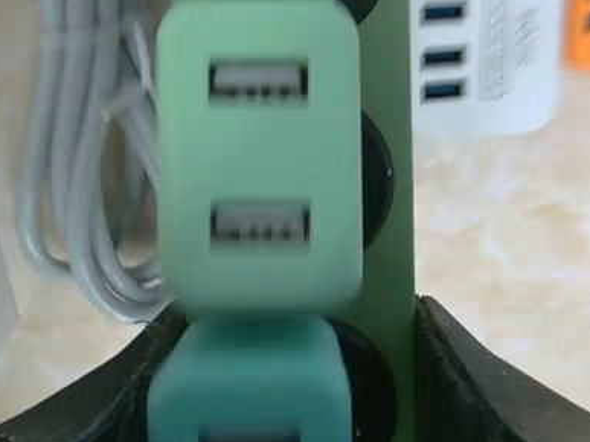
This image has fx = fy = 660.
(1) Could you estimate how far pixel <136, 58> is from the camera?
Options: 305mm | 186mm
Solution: 186mm
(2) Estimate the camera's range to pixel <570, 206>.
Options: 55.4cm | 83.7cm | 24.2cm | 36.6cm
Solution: 24.2cm
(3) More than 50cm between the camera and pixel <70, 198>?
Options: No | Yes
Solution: No
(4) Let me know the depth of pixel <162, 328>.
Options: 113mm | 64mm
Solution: 113mm
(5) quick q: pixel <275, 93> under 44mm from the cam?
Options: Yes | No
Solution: No
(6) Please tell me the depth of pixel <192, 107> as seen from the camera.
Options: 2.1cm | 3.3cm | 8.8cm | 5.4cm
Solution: 8.8cm
